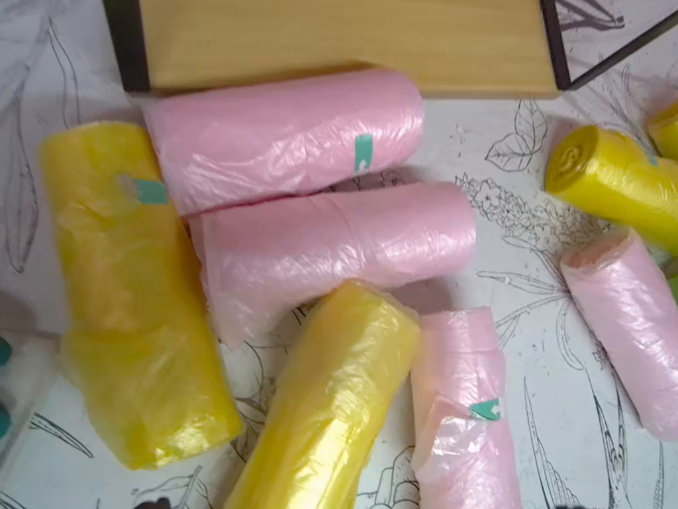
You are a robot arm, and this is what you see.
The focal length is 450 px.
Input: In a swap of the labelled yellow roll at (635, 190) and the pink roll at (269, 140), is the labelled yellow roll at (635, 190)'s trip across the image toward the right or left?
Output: left
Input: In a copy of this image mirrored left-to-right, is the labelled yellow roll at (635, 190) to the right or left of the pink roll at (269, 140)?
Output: left
